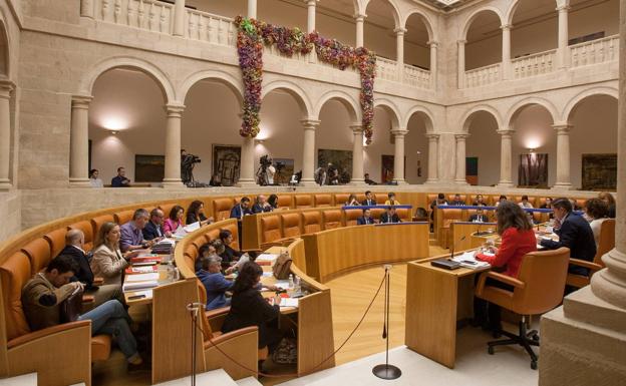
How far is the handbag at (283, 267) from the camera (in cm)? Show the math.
Edges: (282, 252), (282, 280)
Real span ≈ 33.4 cm
Apparent span = 280 - 252 = 28 px
Focal length ≈ 400 px
Distance = focal length × real span / apparent span = 400 × 33.4 / 28 = 477.1 cm
